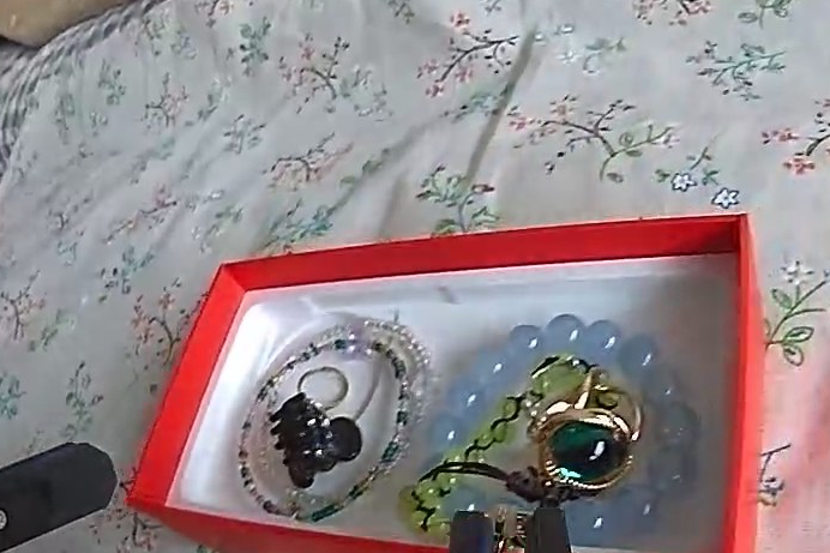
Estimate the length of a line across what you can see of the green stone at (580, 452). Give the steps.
Physical span ≈ 1.8 cm
Endpoints: (548, 452), (630, 452)
Apparent span = 630 − 548 = 82 px
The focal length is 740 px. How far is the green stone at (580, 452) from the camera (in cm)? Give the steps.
Distance = focal length × physical span / apparent span = 740 × 1.8 / 82 = 16.2 cm
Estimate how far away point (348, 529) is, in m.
0.195
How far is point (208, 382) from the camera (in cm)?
23.7
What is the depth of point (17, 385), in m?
0.357
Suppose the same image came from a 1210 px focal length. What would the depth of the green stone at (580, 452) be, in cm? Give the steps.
Distance = focal length × physical span / apparent span = 1210 × 1.8 / 82 = 26.6 cm
